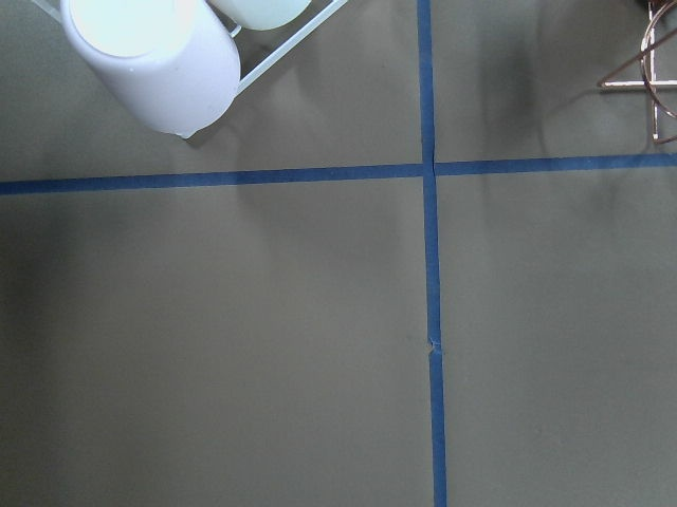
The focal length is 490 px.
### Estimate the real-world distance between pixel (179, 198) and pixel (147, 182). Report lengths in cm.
2.7

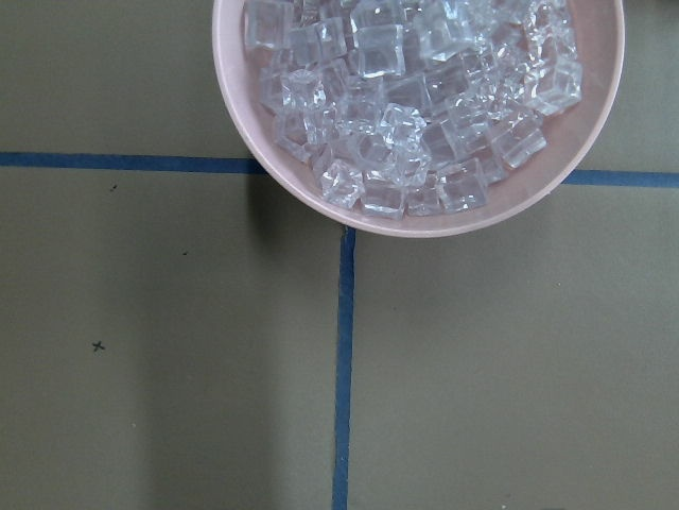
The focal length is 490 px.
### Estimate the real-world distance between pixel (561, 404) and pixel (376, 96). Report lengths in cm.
24.2

